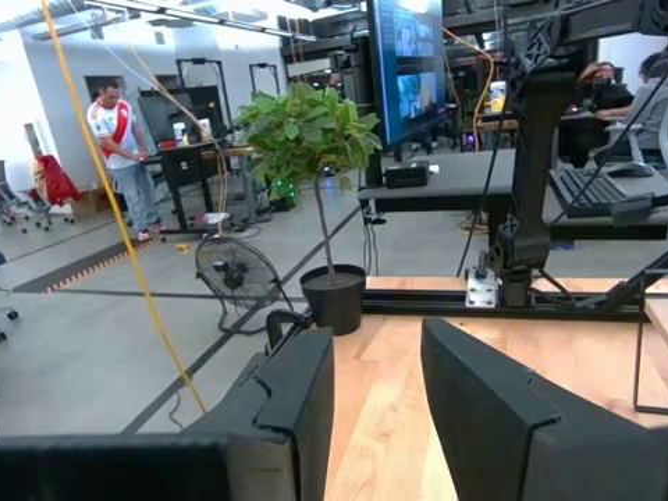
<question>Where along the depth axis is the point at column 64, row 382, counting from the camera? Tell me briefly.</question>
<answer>The point at column 64, row 382 is at a depth of 2.327 m.</answer>
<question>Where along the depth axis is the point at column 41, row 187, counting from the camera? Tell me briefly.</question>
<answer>The point at column 41, row 187 is at a depth of 5.299 m.</answer>
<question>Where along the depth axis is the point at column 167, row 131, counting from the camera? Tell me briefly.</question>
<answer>The point at column 167, row 131 is at a depth of 4.466 m.</answer>
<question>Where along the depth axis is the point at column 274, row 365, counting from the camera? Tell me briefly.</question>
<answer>The point at column 274, row 365 is at a depth of 0.080 m.</answer>
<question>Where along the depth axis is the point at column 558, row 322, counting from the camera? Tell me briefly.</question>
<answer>The point at column 558, row 322 is at a depth of 0.753 m.</answer>
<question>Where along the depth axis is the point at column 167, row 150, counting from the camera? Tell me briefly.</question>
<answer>The point at column 167, row 150 is at a depth of 4.340 m.</answer>
